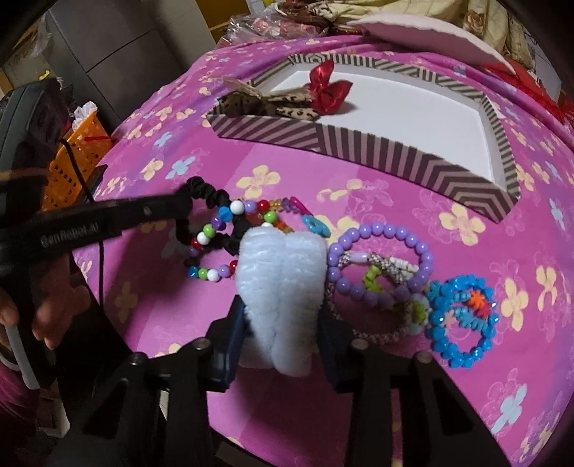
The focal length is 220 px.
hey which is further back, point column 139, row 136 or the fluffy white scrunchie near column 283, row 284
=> Point column 139, row 136
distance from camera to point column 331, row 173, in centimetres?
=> 17.9 centimetres
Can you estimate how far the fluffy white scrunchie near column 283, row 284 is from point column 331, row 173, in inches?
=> 4.6 inches
